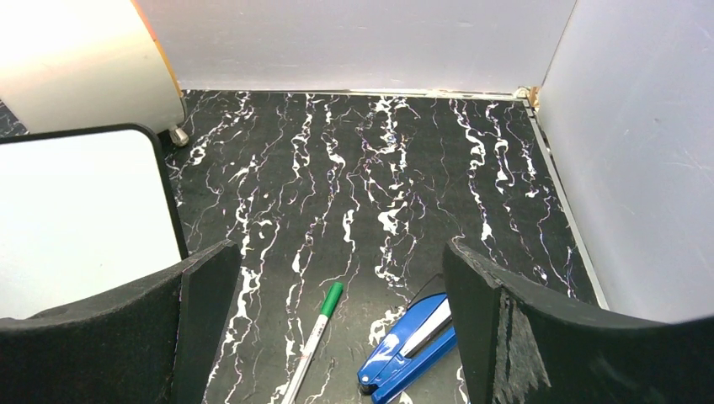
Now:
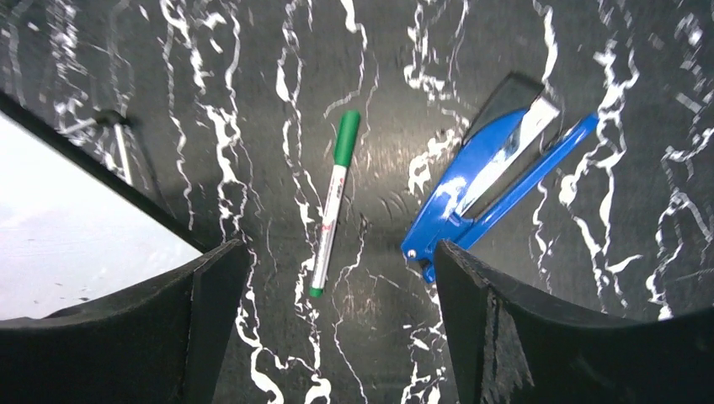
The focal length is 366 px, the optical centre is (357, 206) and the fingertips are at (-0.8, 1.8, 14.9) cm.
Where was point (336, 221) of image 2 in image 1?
[312, 355]
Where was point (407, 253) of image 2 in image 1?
[362, 379]
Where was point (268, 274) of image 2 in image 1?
[246, 394]
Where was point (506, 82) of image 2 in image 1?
[434, 277]
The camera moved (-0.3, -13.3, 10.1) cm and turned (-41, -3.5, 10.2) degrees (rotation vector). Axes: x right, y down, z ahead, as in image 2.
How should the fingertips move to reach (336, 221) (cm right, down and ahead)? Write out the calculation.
Same point in image 1: (312, 355)
Lens distortion: small
Without the rotation = (312, 355) rotated by (41, 3.5, -10.2) degrees = (339, 86)
Parallax in y = 86 - 221 = -135 px
Pixels from centre = 86 - 206 = -120 px
Depth = (focal length · move down - pixels from centre · move ahead) / parallax = (366 · (-13.3) - (-120) · 10.1) / (-135) = (-4867.8 - (-1212)) / (-135) = -3655.8 / (-135) = 27.1 cm
Right of the camera = (x - centre x) · depth / focal length = (336 - 357) · 27.1 / 366 = -1.6 cm
Down from the camera = (y - centre y) · depth / focal length = (221 - 206) · 27.1 / 366 = 1.1 cm
Offset = (right, down, depth) - fingertips = (-1.6, 1.1, 27.1) - (-0.8, 1.8, 14.9) = (-0.8, -0.7, 12.2) cm
Would closing now pinch that exact spot? no
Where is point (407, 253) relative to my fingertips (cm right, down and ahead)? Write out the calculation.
Same point in image 1: (362, 379)
Lens distortion: small
Without the rotation = (362, 379) rotated by (41, 3.5, -10.2) degrees = (390, 99)
Parallax in y = 99 - 253 = -154 px
Pixels from centre = 99 - 206 = -107 px
Depth = (focal length · move down - pixels from centre · move ahead) / parallax = (366 · (-13.3) - (-107) · 10.1) / (-154) = (-4867.8 - (-1080.7)) / (-154) = -3787.1 / (-154) = 24.6 cm
Right of the camera = (x - centre x) · depth / focal length = (407 - 357) · 24.6 / 366 = 3.4 cm
Down from the camera = (y - centre y) · depth / focal length = (253 - 206) · 24.6 / 366 = 3.2 cm
Offset = (right, down, depth) - fingertips = (3.4, 3.2, 24.6) - (-0.8, 1.8, 14.9) = (4.2, 1.4, 9.7) cm
Would closing now pinch that exact spot? no
